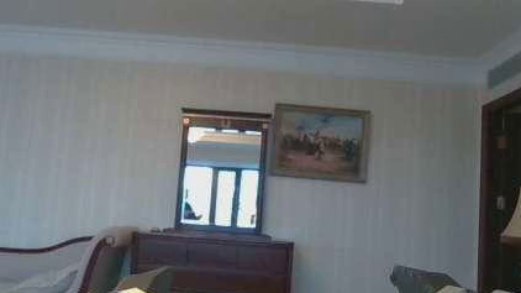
Can the hand, opened 100cm, get around the painting? Yes
The dresser is how far from the painting? Answer in a sentence. The painting and the dresser sit about 140cm from each other.
Need depth of the dresser from the camera. Answer in a sentence. The distance from the camera to the dresser is 342cm.
